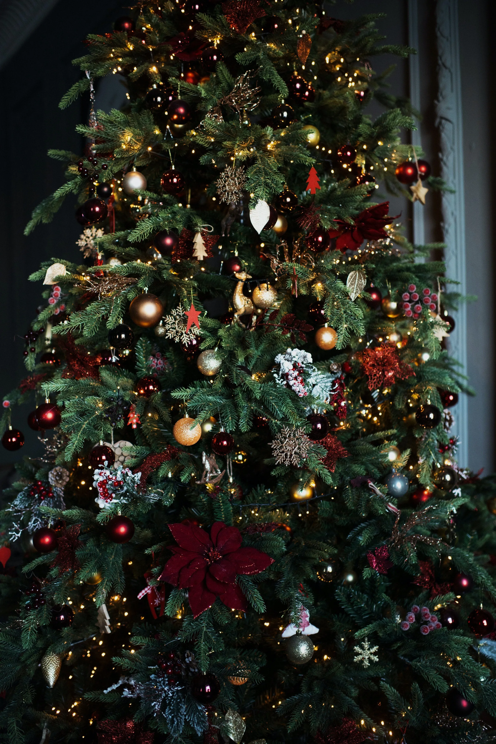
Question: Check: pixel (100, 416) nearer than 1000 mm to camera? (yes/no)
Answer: No.

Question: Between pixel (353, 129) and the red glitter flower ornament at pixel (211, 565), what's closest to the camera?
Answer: The red glitter flower ornament at pixel (211, 565).

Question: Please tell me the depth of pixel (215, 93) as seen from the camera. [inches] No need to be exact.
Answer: 68 in.

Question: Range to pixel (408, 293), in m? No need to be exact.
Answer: 1.93 m.

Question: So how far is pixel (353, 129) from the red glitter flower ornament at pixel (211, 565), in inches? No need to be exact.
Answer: 49 in.

